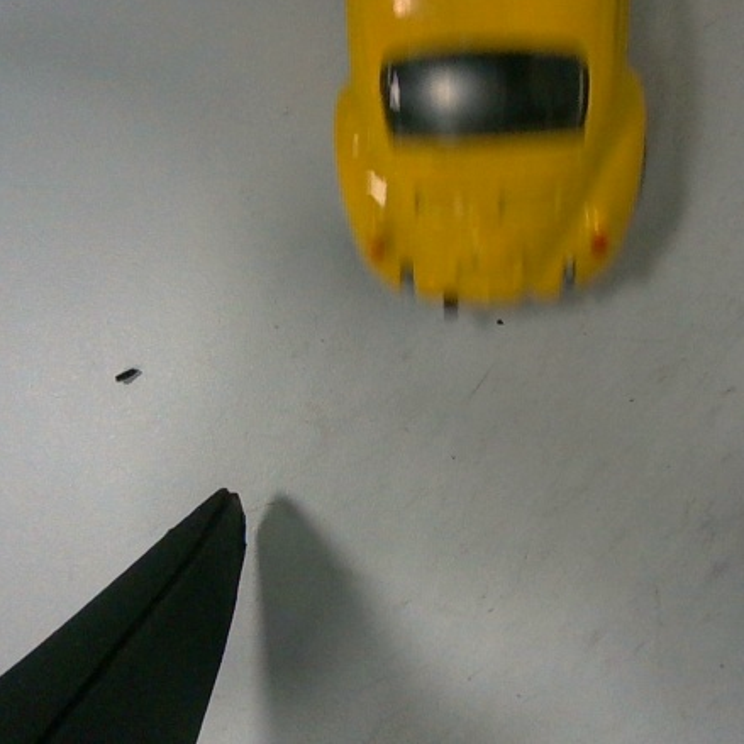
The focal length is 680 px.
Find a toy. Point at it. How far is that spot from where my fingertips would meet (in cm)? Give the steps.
Where the fingertips would meet: pixel (485, 496), depth ≈ 10.0 cm
Toy: pixel (490, 117), depth ≈ 8.7 cm
Forward = object depth - fingertip depth = 8.7 - 10.0 = -1.3 cm
Right of the fingertips ≈ 0.0 cm
Down from the fingertips ≈ -5.2 cm
Straight-line distance = √(forward² + right² + down²) = √((-1.3)² + 0.0² + (-5.2)²) = 5.4 cm
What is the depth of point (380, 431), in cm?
11.2
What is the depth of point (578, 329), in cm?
11.5
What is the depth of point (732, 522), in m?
0.110
